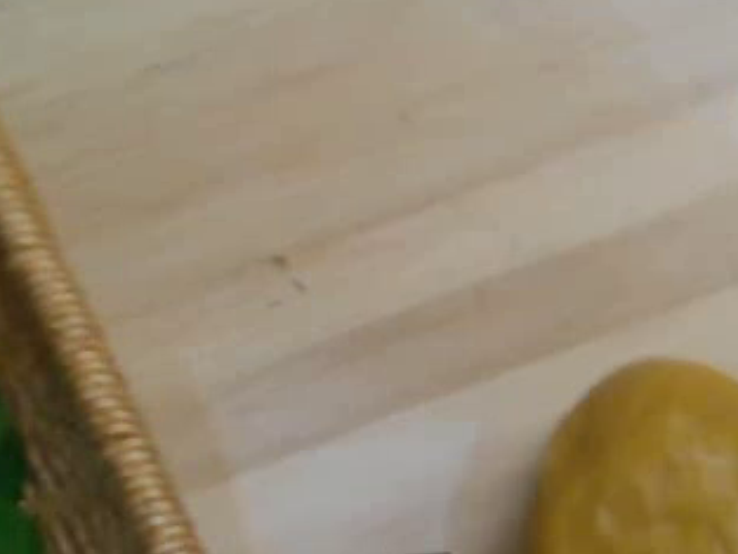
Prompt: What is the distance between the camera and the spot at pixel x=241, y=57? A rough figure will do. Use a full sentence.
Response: Measured from the camera, the spot at pixel x=241, y=57 is 15 inches away.

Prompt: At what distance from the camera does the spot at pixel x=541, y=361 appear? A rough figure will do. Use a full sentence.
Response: The camera is separated from the spot at pixel x=541, y=361 by 14 inches.

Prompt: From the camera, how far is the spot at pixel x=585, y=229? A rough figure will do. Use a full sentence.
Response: The photo places the spot at pixel x=585, y=229 at a depth of 14 inches.

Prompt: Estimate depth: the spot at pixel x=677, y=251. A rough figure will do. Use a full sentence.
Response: From the lens, the spot at pixel x=677, y=251 is about 14 inches away.

